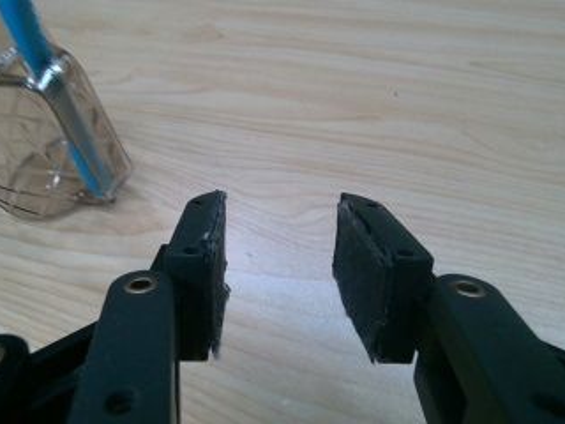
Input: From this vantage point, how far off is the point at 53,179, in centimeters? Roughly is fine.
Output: About 18 centimeters.
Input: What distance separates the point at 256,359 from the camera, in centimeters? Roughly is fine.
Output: About 15 centimeters.
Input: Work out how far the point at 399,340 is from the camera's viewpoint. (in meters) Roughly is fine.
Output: About 0.08 meters.
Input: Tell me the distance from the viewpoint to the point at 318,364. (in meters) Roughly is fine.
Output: About 0.15 meters.
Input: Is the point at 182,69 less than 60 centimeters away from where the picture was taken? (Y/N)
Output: Y.
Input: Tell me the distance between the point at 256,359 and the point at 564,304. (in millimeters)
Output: About 119 millimeters.
